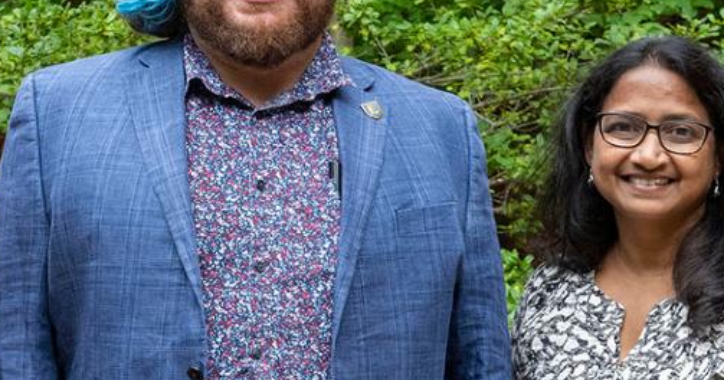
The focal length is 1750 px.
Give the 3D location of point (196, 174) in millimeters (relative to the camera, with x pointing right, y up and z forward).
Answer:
(-249, 23, 2625)

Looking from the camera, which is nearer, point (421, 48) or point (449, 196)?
point (449, 196)

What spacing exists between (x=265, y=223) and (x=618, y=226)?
0.69 meters

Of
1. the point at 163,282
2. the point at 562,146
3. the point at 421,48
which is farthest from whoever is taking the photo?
the point at 421,48

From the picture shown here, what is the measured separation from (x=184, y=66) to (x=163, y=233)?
1.04ft

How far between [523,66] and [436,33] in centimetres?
28

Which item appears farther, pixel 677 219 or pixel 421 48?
pixel 421 48

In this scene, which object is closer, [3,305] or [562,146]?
[3,305]

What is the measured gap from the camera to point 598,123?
2904mm

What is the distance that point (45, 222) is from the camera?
2.60m

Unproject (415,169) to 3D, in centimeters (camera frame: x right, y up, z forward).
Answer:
(8, 3, 272)

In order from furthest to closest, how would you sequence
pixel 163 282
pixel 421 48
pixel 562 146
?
pixel 421 48, pixel 562 146, pixel 163 282

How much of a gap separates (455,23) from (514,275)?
2.62 ft

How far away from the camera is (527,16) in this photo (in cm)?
548

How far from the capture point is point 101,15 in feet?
17.0

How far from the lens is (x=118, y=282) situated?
2539 mm

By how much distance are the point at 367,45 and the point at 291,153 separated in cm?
333

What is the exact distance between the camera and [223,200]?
2605 mm

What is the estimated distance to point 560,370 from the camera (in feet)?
9.30

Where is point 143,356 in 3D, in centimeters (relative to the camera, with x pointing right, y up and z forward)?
(-32, -24, 252)

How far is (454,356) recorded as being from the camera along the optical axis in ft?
9.08

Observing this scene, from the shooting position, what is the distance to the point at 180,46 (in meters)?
2.78

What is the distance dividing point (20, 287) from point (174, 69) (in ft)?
1.38
